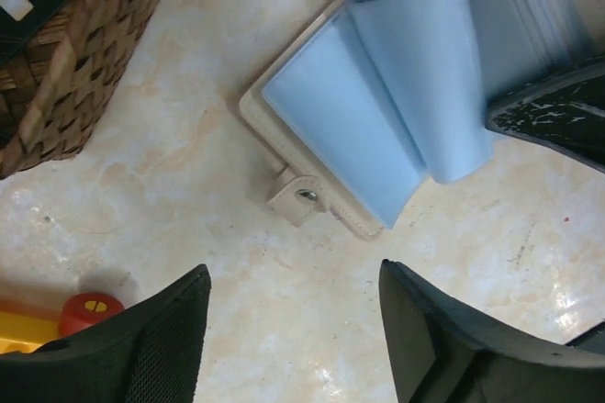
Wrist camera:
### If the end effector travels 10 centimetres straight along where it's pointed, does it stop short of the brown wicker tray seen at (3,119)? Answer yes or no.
no

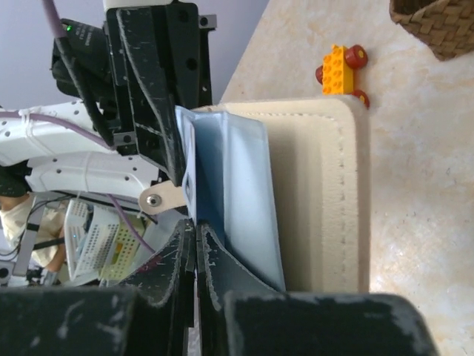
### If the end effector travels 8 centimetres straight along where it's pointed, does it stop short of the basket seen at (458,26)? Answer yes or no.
yes

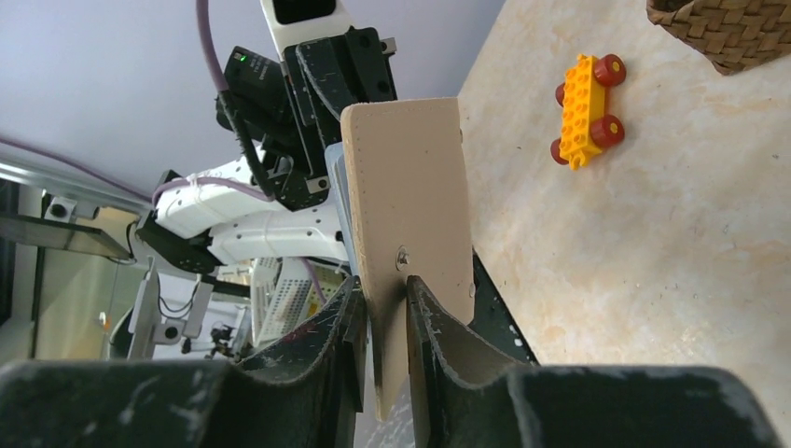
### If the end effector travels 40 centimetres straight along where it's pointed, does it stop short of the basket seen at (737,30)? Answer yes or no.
no

